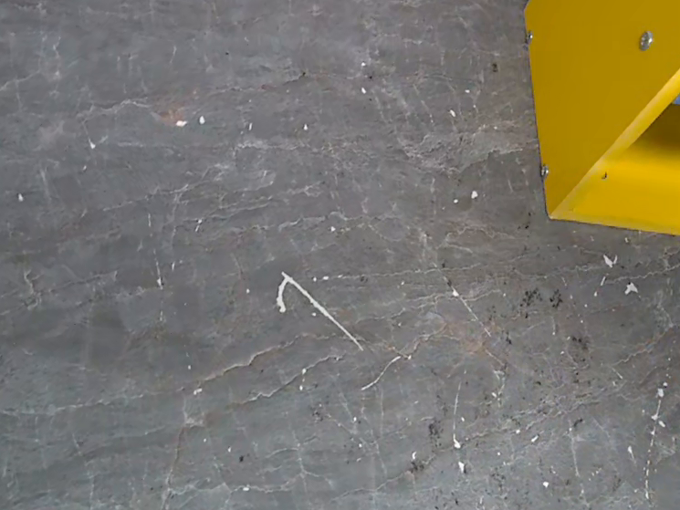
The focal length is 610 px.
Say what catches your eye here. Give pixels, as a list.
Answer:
- thin white strand (318,306)

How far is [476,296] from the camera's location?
0.417 metres

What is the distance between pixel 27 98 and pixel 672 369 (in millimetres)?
474

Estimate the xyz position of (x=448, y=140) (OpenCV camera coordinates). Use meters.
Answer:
(0.085, -0.082, 0.467)

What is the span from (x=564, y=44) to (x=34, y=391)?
1.359ft

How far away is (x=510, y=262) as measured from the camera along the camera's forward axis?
0.432 m

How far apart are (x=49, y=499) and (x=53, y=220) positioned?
0.505 feet

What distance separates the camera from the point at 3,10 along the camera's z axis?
45.1cm

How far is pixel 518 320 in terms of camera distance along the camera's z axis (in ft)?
1.362

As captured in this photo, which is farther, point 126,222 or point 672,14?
point 126,222

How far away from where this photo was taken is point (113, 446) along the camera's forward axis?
34.6 centimetres

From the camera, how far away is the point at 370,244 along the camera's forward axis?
1.379 ft

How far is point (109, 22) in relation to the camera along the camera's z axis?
46.0cm

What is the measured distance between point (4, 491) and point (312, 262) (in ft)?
0.672

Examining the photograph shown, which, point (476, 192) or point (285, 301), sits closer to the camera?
point (285, 301)

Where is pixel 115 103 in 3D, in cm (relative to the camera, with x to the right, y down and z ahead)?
(-15.2, -9.7, 43.3)

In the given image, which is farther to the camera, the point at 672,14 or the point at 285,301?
the point at 285,301

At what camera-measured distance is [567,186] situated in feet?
1.397
